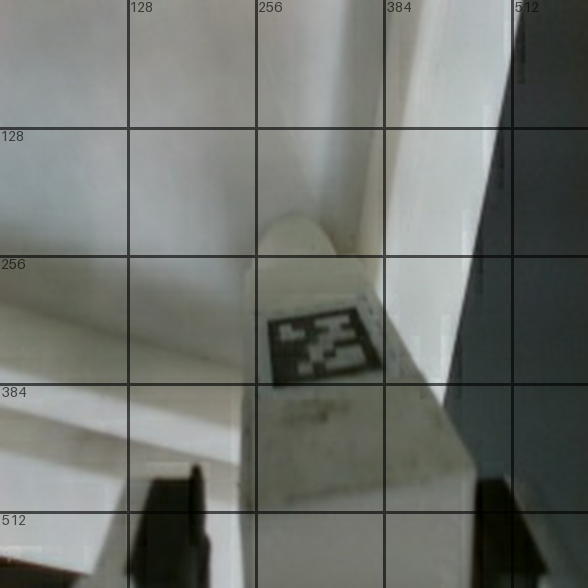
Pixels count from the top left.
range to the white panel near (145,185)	13 centimeters
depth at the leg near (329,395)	7 centimeters
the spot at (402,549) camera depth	6 centimeters
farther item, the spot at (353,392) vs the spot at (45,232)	the spot at (45,232)
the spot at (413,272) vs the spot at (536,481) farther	the spot at (536,481)
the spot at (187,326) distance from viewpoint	14 centimeters
